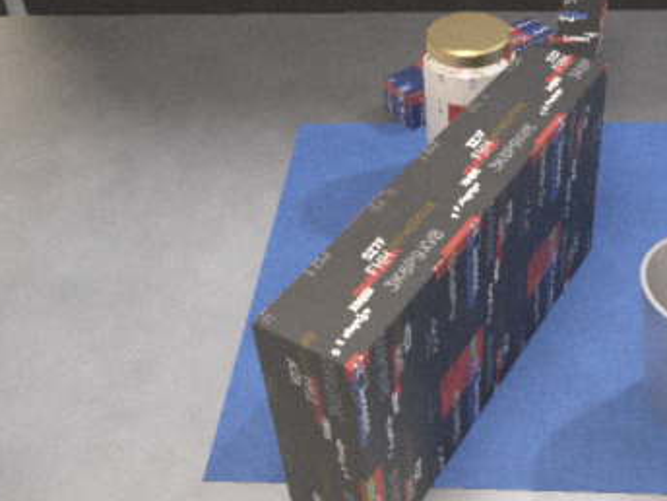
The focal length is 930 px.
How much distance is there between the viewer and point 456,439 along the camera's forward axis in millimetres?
585

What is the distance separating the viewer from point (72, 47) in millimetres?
1037

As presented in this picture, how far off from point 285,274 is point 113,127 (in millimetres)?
288

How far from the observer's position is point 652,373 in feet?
1.851

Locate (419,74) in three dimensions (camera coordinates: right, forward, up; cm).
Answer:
(8.0, 85.4, 16.3)

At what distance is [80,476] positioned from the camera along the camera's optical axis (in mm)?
612

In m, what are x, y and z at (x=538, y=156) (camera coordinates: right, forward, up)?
(0.122, 0.543, 0.056)

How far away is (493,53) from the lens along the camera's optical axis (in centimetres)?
68.1

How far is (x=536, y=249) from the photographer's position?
59.6cm

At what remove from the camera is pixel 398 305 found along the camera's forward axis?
45.5 centimetres

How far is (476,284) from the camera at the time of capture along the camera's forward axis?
0.526 metres

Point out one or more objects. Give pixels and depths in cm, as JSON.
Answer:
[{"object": "box", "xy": [431, 300], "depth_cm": 47.9}]

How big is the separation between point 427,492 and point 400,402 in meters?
0.107

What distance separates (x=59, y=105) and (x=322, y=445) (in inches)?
23.02
